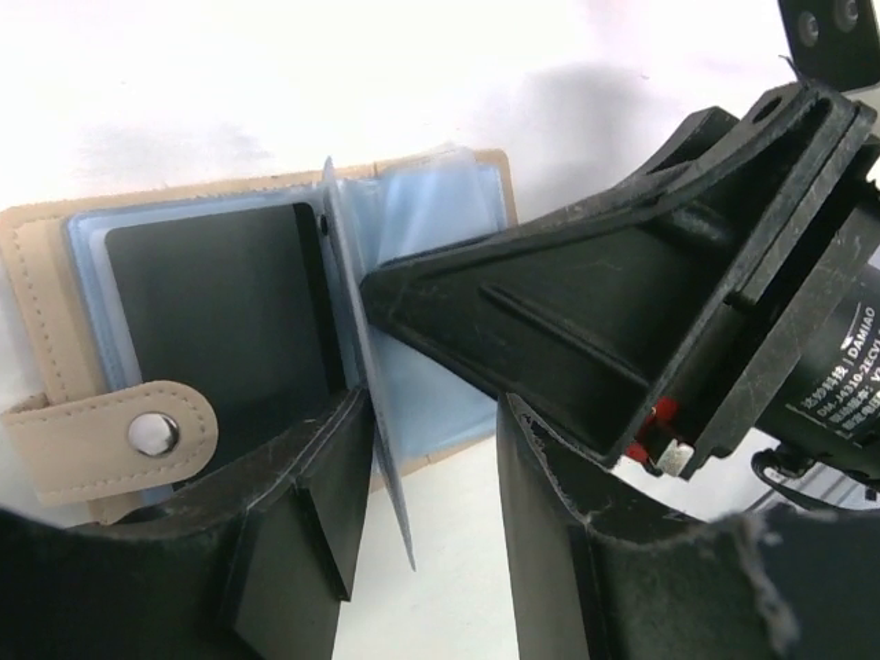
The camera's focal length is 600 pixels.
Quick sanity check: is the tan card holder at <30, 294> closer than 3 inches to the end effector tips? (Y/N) N
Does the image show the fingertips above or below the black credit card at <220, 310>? below
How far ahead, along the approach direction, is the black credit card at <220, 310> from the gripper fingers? approx. 0.9 inches
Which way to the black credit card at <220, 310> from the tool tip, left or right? left
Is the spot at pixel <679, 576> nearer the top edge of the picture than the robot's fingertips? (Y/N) N
